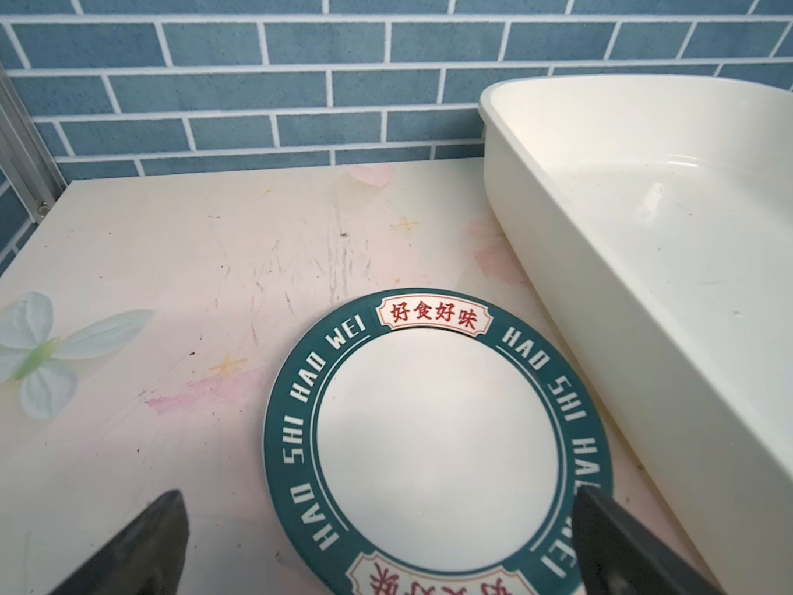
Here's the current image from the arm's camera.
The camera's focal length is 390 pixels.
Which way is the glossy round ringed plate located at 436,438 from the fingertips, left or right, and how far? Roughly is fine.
Right by 4 centimeters.
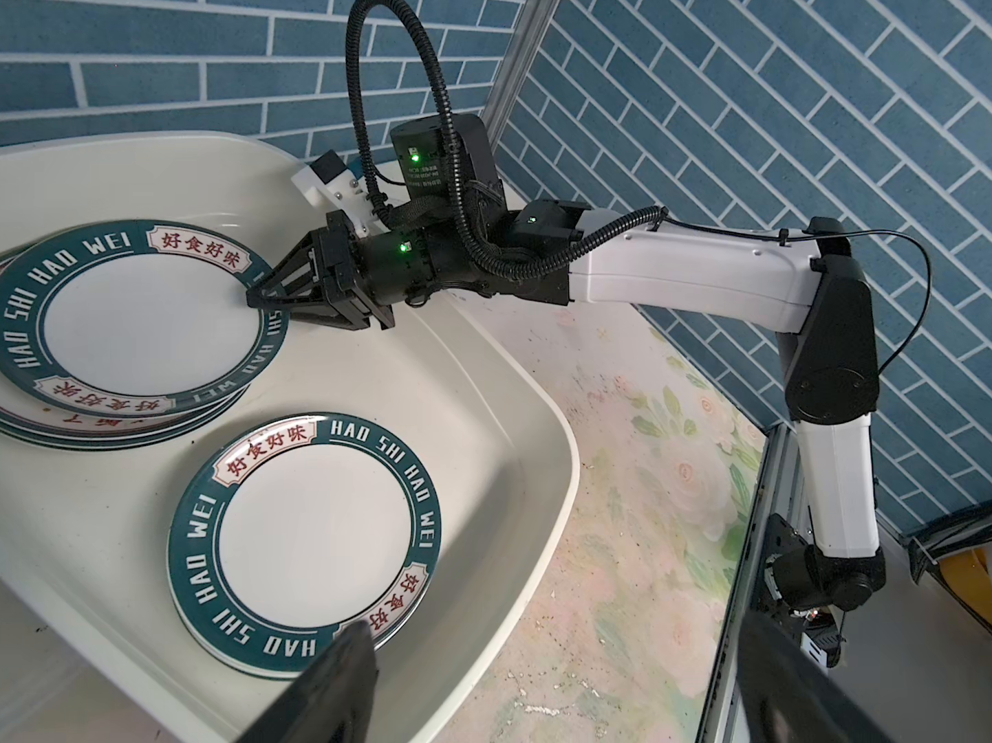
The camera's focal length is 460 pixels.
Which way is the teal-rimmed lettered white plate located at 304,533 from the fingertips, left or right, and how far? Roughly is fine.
Left by 19 centimeters.
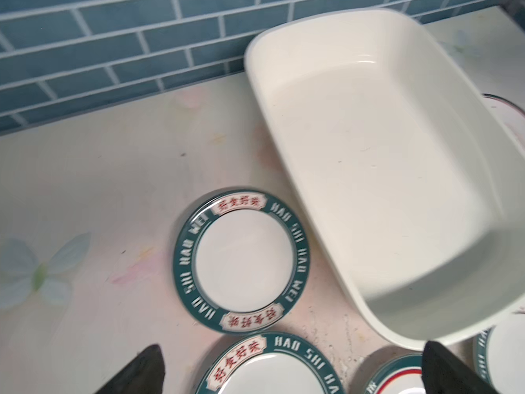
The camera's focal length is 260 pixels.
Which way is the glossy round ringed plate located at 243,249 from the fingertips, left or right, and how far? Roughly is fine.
Left by 6 centimeters.
